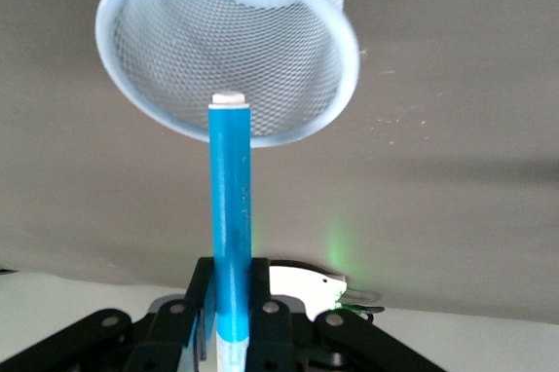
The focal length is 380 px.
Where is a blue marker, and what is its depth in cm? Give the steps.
Location: (230, 210)
Edges: (212, 238), (251, 238)
Size in pixels = 251 - 212 = 39 px
Actual size: about 1.5 cm
Distance = focal length * actual size / size in pixels = 380 * 1.5 / 39 = 14.6 cm
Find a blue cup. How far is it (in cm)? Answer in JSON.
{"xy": [228, 54], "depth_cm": 18.6}
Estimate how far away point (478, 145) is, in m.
0.298
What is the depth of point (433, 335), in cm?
75.3
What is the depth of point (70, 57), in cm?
27.6
